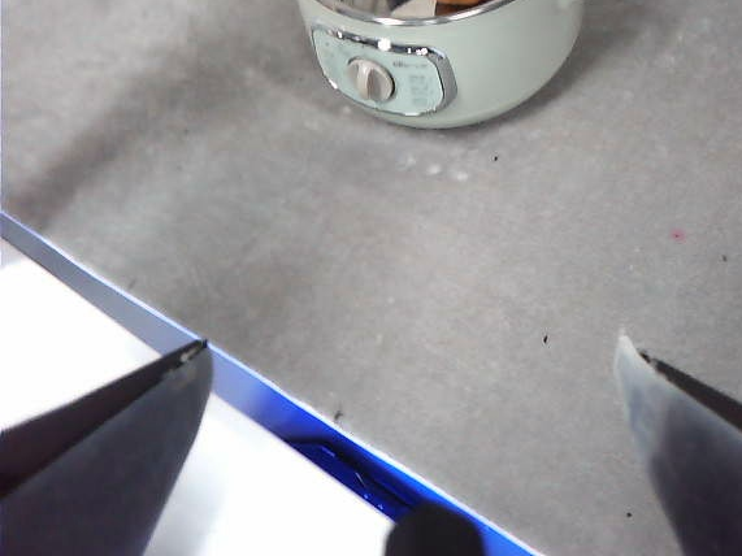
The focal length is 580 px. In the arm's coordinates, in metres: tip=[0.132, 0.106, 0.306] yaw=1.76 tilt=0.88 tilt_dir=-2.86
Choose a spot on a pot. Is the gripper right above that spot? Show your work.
Pot: pixel (443, 63)
Where the gripper would land: (473, 493)
Gap right in the image ≈ -0.008 m
Gap up in the image ≈ 0.281 m
Image right, in the arm's axes = (cos(yaw), sin(yaw)) = (cos(1.76), sin(1.76)) = (-0.188, 0.982)
Image up, in the arm's axes = (-sin(yaw), cos(yaw)) = (-0.982, -0.188)
Move = gap right · image right + gap up · image up = -0.008 · (-0.188, 0.982) + 0.281 · (-0.982, -0.188) = (-0.274, -0.061) m
Target = tip + move = (0.132, 0.106) + (-0.274, -0.061) = (-0.142, 0.045) m
Length of the move = √((-0.274)² + (-0.061)²) = 0.281 m
Lined up (within 0.02 m)? 0.281 ≥ 0.02, so no
